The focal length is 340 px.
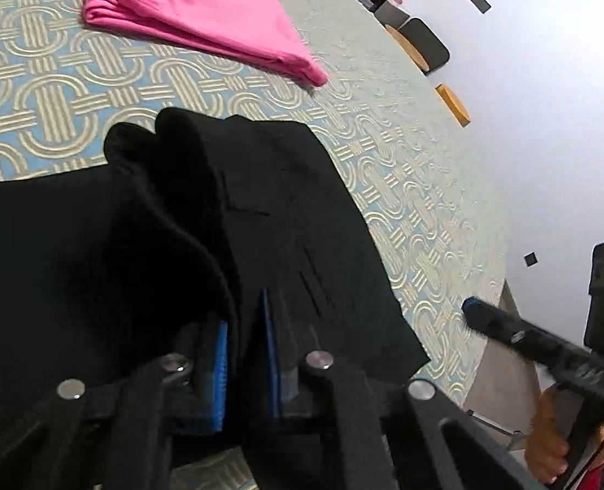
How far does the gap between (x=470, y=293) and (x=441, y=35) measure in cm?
214.0

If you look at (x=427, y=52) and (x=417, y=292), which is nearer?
(x=417, y=292)

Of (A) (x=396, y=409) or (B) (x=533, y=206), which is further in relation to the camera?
(B) (x=533, y=206)

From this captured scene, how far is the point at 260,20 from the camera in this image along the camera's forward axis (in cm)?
35.8

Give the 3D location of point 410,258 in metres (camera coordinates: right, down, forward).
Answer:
(0.134, 0.018, 0.398)

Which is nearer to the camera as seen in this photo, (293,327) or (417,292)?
(293,327)

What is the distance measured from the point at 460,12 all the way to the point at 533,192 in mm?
1337

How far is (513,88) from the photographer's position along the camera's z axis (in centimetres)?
175.6

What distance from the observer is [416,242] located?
0.421m

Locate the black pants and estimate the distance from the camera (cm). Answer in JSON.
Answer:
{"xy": [85, 261], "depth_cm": 17.5}

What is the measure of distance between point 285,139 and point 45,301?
0.801 feet

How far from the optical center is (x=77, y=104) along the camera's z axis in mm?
201

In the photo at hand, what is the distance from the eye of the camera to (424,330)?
364 mm

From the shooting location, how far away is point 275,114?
33.7cm

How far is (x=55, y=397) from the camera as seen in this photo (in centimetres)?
5.9

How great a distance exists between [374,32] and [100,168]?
81.2 centimetres

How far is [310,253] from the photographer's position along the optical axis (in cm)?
27.3

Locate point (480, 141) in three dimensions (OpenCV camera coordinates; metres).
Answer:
(1.310, -0.692, 2.086)
